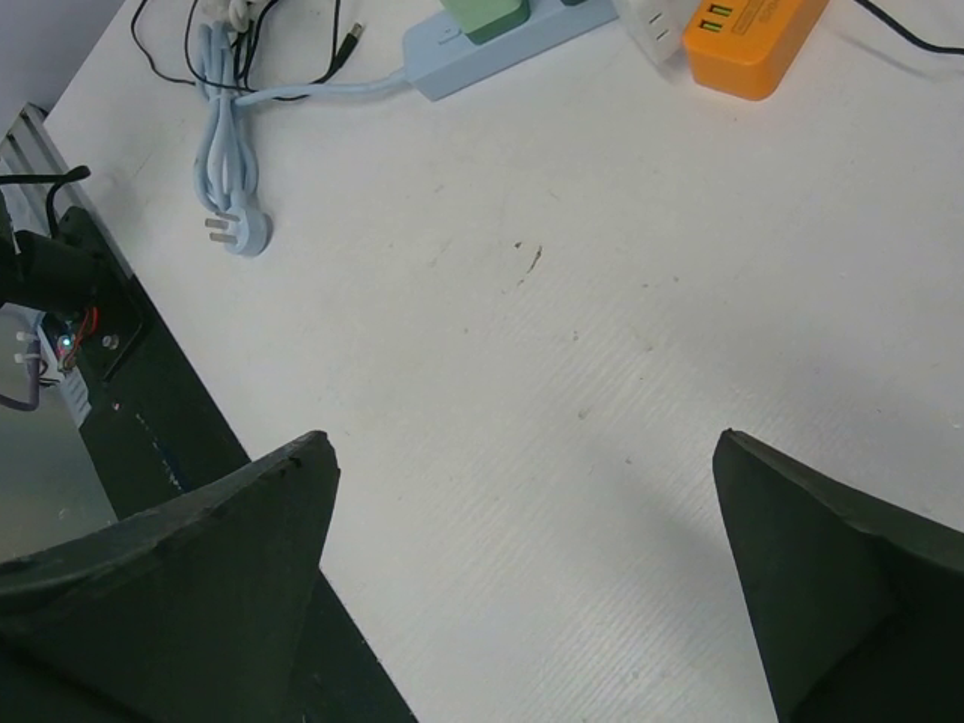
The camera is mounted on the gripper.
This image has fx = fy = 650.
Q1. If the robot turns its camera a little to the left, does the orange power strip seen at (746,33) move toward the middle of the view?
A1. no

Q2. If the wrist camera were aimed at the orange power strip seen at (746,33), which way should it pan to aim at the light blue socket block seen at (449,64), right or left?
A2. left

